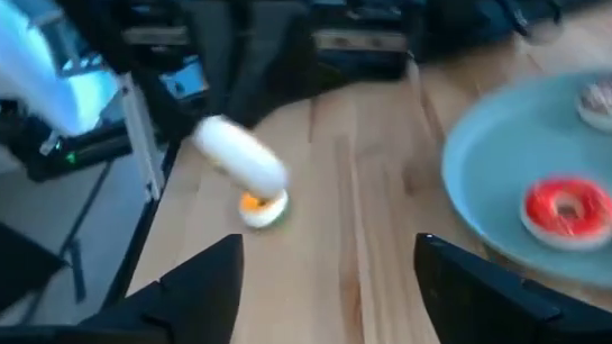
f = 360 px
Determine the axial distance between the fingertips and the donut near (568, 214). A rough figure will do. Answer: The donut near (568, 214) is 0.10 m ahead.
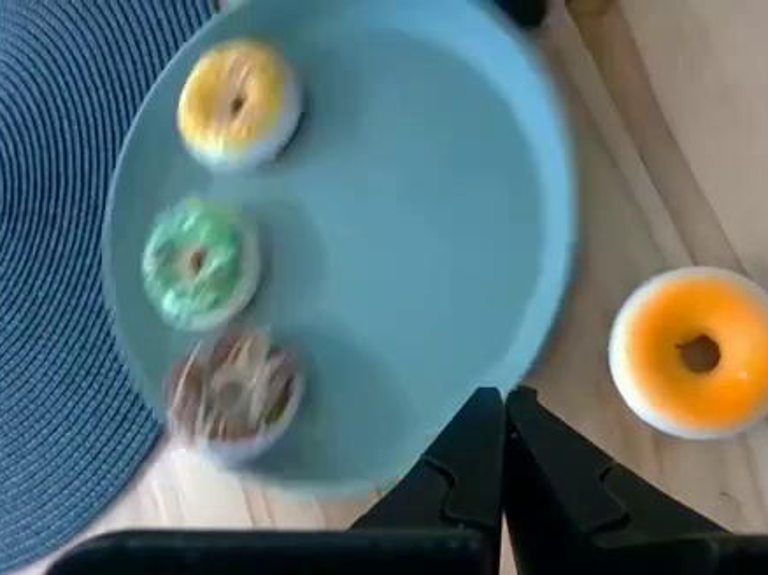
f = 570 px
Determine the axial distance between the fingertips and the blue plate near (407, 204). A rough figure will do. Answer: The blue plate near (407, 204) is 0.11 m ahead.
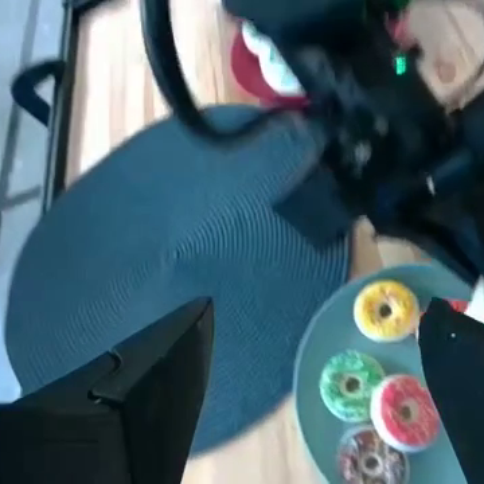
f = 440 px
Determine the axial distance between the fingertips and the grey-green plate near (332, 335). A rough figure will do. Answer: The grey-green plate near (332, 335) is 0.21 m ahead.
